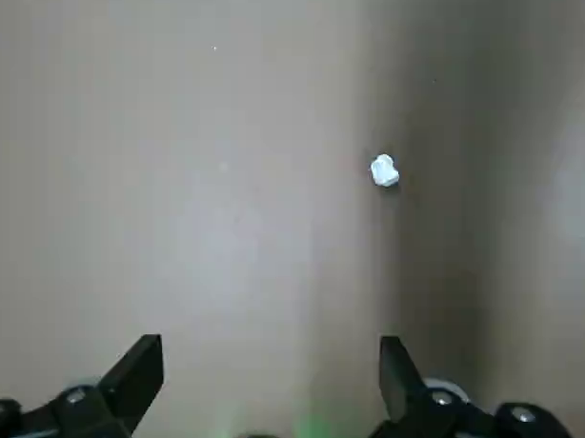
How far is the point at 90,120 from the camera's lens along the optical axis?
0.577 m

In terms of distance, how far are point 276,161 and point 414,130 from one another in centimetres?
21.7

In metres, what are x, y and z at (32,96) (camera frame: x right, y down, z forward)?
(-0.405, -0.191, 0.573)

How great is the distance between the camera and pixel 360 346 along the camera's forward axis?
24.65 inches

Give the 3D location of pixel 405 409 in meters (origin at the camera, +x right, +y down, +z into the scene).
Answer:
(0.033, 0.056, 0.107)

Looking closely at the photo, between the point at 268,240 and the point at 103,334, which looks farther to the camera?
the point at 103,334

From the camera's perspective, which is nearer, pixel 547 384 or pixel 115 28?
pixel 115 28

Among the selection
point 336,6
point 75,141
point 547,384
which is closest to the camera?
point 336,6

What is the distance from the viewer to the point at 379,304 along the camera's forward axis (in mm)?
613

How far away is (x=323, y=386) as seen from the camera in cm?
64.0

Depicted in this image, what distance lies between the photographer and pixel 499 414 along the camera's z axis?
0.313ft

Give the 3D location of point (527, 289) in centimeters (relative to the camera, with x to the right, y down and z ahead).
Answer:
(38.7, 11.7, 60.3)

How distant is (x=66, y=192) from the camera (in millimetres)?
598

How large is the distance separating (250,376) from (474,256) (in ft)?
1.407

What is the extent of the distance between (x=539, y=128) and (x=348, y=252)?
0.346 m

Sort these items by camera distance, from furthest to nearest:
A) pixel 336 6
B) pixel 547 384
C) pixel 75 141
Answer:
pixel 547 384 → pixel 75 141 → pixel 336 6

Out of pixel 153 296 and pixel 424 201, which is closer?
pixel 424 201

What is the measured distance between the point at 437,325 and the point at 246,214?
1.212 ft

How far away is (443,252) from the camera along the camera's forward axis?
596mm

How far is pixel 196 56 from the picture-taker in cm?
55.4

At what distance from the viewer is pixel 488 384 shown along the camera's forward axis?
2.078 ft

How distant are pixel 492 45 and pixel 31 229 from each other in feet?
2.554

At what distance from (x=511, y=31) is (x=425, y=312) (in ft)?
1.464
